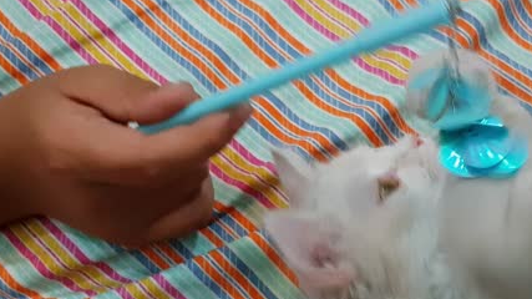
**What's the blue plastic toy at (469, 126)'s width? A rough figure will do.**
4 cm.

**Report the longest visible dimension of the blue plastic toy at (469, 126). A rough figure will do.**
7 cm.

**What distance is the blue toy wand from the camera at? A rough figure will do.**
44 cm.

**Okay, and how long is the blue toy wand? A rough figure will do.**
16 cm.

